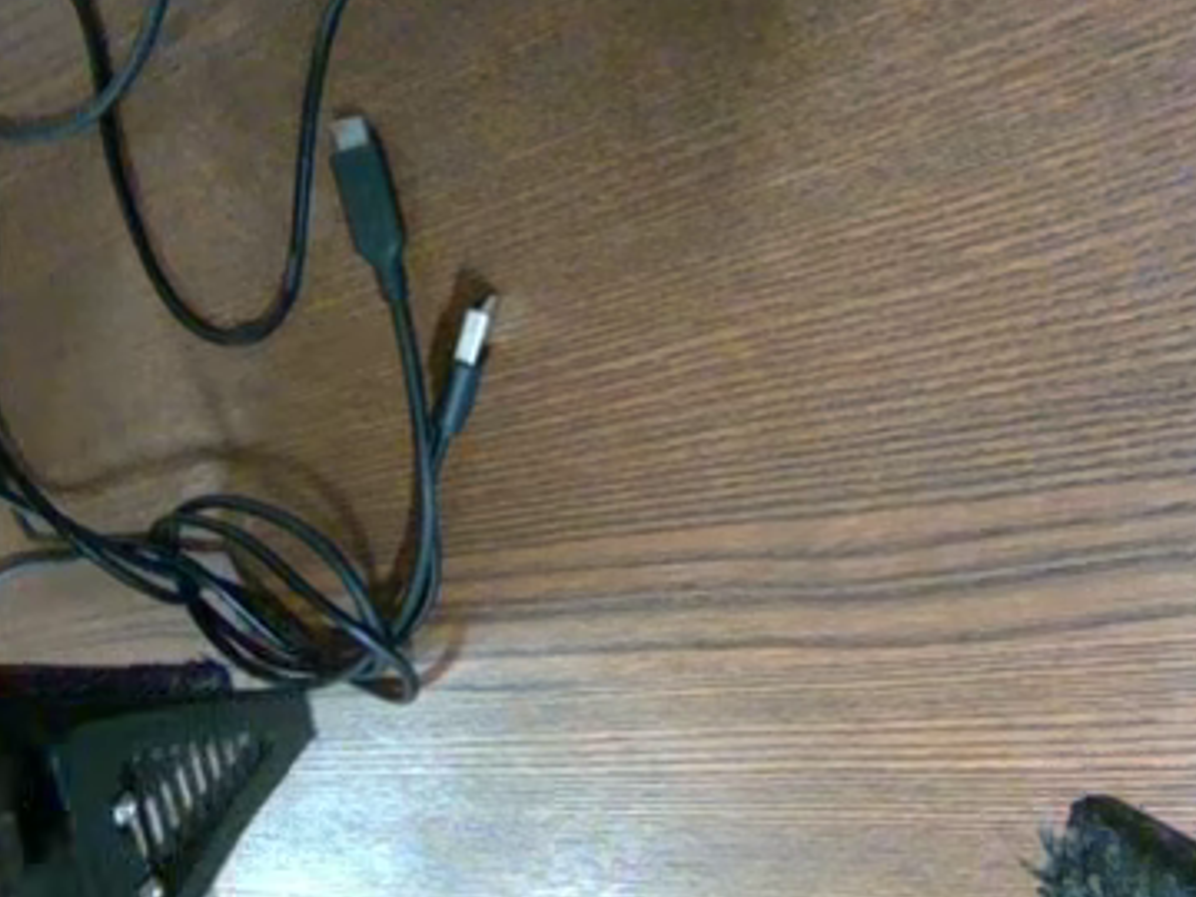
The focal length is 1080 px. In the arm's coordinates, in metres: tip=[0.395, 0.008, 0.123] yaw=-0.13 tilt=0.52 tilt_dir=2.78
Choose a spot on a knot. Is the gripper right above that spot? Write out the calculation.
Knot: at (290, 602)
Spot straight below the gripper: (885, 446)
Offset right in the image ~ -0.155 m
Offset up in the image ~ -0.070 m
Image right, in the arm's axes = (cos(yaw), sin(yaw)) = (cos(-0.13), sin(-0.13)) = (0.992, -0.130)
Image up, in the arm's axes = (-sin(yaw), cos(yaw)) = (0.130, 0.992)
Move = offset right * image right + offset up * image up = -0.155 * (0.992, -0.130) + (-0.070) * (0.130, 0.992) = (-0.163, -0.049) m
New position = tip + move = (0.395, 0.008) + (-0.163, -0.049) = (0.232, -0.041) m
Distance to move = sqrt((-0.163)**2 + (-0.049)**2) = 0.170 m
Lined up (within 0.02 m)? 0.170 >= 0.02, so no
